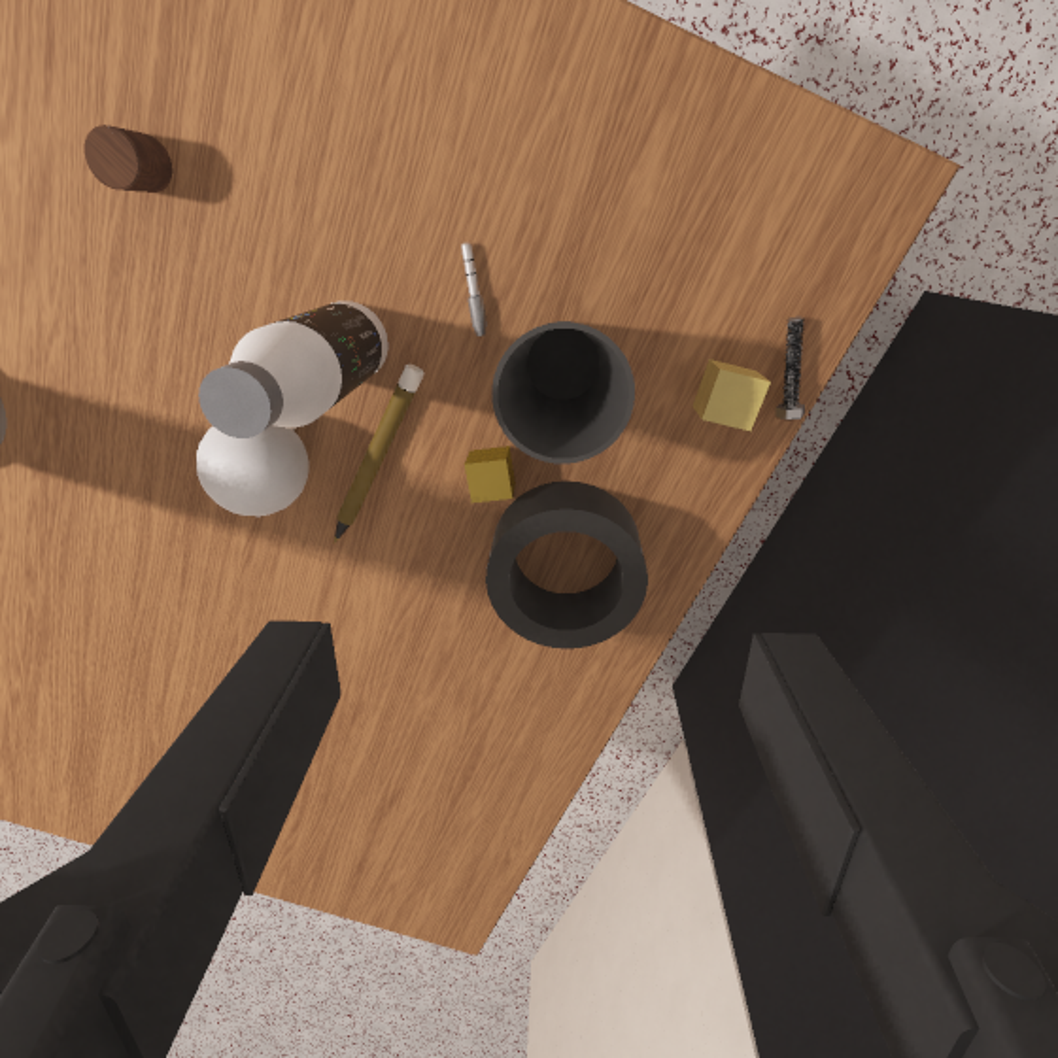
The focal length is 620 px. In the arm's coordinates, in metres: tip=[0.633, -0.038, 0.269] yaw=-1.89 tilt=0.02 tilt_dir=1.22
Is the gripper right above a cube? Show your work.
Cube: pixel (490, 475)
Where the gripper would land: (557, 349)
Error right in the picture: about -0.041 m
Error up in the picture: about -0.077 m
Picture right, in the arm's axes = (cos(yaw), sin(yaw)) = (cos(-1.89), sin(-1.89)) = (-0.314, -0.949)
Picture up, in the arm's axes = (-sin(yaw), cos(yaw)) = (0.949, -0.314)
Move = error right * picture right + error up * picture up = -0.041 * (-0.314, -0.949) + (-0.077) * (0.949, -0.314) = (-0.060, 0.063) m
New position = tip + move = (0.633, -0.038) + (-0.060, 0.063) = (0.573, 0.025) m
Length of the move = sqrt((-0.060)^2 + 0.063^2) = 0.087 m
Lined up (within 0.02 m)? 0.087 >= 0.02, so no
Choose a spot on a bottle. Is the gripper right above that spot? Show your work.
Bottle: pixel (293, 369)
Where the gripper would land: (557, 349)
Error right in the picture: about -0.118 m
Error up in the picture: about 0.010 m, after correcting for the viewing angle (in raw pixels, the point is below the landing spot)
Picture right, in the arm's axes = (cos(yaw), sin(yaw)) = (cos(-1.89), sin(-1.89)) = (-0.314, -0.949)
Picture up, in the arm's axes = (-sin(yaw), cos(yaw)) = (0.949, -0.314)
Move = error right * picture right + error up * picture up = -0.118 * (-0.314, -0.949) + 0.010 * (0.949, -0.314) = (0.047, 0.109) m
New position = tip + move = (0.633, -0.038) + (0.047, 0.109) = (0.680, 0.071) m
Length of the move = sqrt(0.047^2 + 0.109^2) = 0.119 m
Lined up (within 0.02 m)? 0.119 >= 0.02, so no
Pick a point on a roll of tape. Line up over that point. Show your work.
Roll of tape: pixel (567, 609)
Where the gripper would land: (557, 349)
Error right in the picture: about 0.013 m
Error up in the picture: about -0.181 m
Picture right, in the arm's axes = (cos(yaw), sin(yaw)) = (cos(-1.89), sin(-1.89)) = (-0.314, -0.949)
Picture up, in the arm's axes = (-sin(yaw), cos(yaw)) = (0.949, -0.314)
Move = error right * picture right + error up * picture up = 0.013 * (-0.314, -0.949) + (-0.181) * (0.949, -0.314) = (-0.176, 0.044) m
New position = tip + move = (0.633, -0.038) + (-0.176, 0.044) = (0.457, 0.006) m
Length of the move = sqrt((-0.176)^2 + 0.044^2) = 0.181 m
Already lined up (within 0.02 m)? 0.181 >= 0.02, so no
